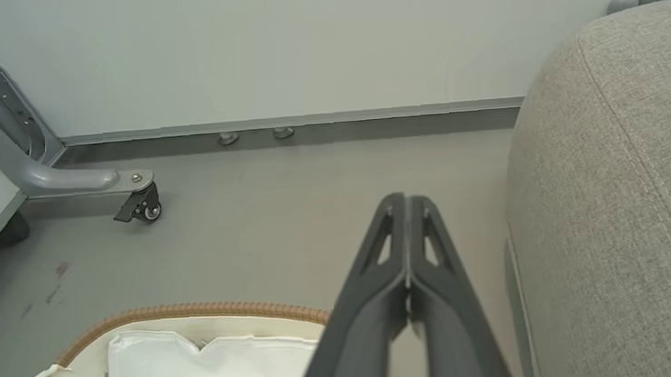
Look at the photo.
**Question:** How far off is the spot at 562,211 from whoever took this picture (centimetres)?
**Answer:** 28.1 cm

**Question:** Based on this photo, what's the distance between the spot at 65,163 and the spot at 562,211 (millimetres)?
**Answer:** 911 mm

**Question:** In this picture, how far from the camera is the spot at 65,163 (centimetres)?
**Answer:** 90.0 cm

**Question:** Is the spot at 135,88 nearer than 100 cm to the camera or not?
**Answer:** yes

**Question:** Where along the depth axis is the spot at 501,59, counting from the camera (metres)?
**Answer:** 0.640 m

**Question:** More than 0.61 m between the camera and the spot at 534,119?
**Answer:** no

